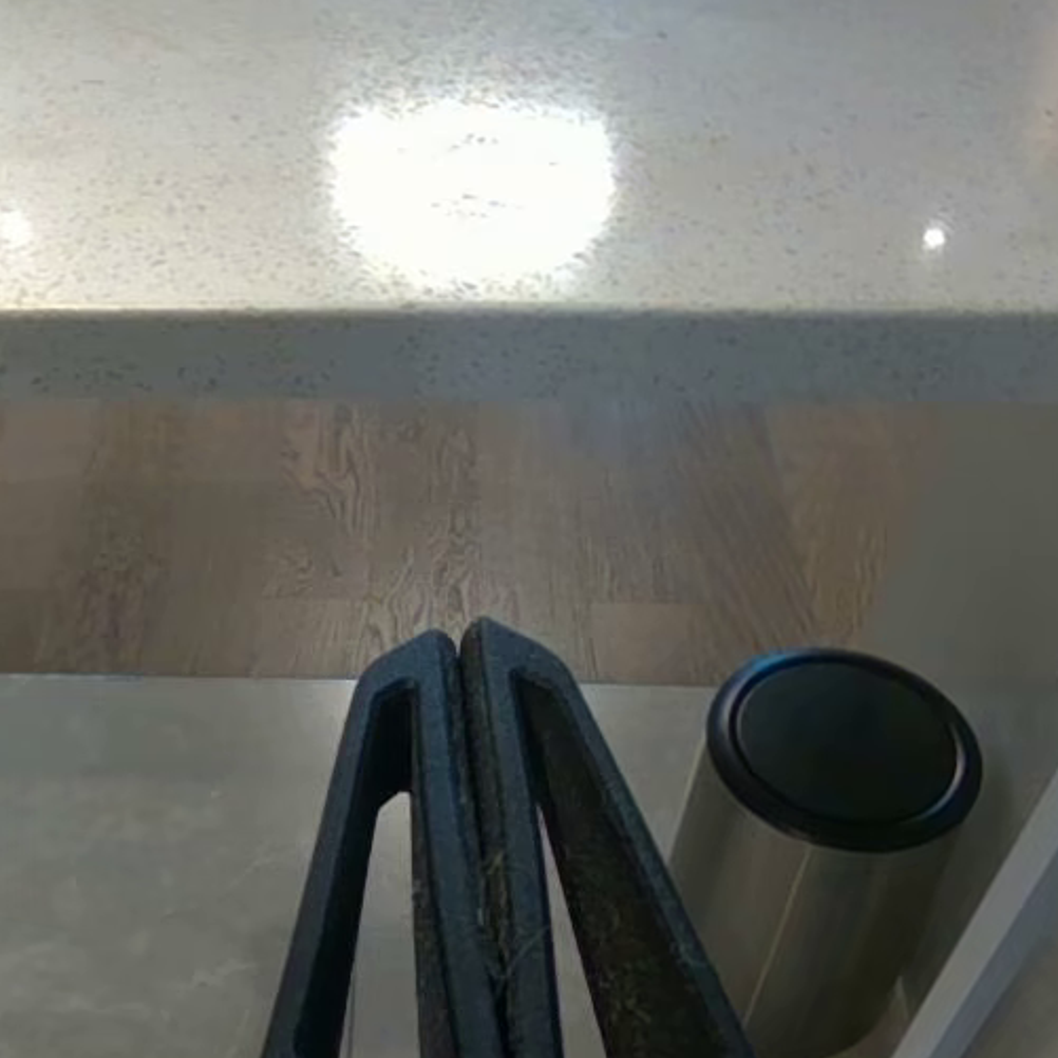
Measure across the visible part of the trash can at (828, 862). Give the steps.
True size ≈ 19.4 cm
Edges: (685, 806), (929, 901)
Size in the image = sqrt((929 - 685)^2 + (901 - 806)^2) = 262 px
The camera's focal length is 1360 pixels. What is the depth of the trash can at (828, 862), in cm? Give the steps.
Depth = focal length * true size / size in the image = 1360 * 19.4 / 262 = 100.7 cm
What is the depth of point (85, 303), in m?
0.484
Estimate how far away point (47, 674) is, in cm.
149.1
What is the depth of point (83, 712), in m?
1.453
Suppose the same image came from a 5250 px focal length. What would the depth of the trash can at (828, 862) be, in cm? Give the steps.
Depth = focal length * true size / size in the image = 5250 * 19.4 / 262 = 388.7 cm
